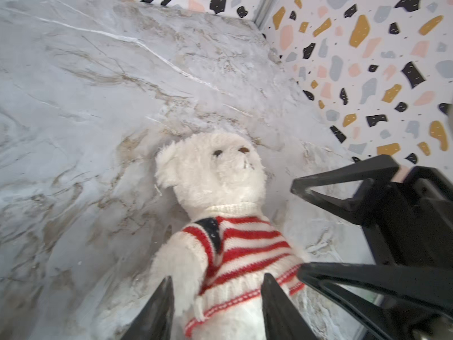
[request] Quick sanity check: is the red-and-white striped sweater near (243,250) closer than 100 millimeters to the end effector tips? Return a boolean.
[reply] True
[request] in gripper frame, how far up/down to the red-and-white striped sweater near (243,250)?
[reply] Down 37 millimeters
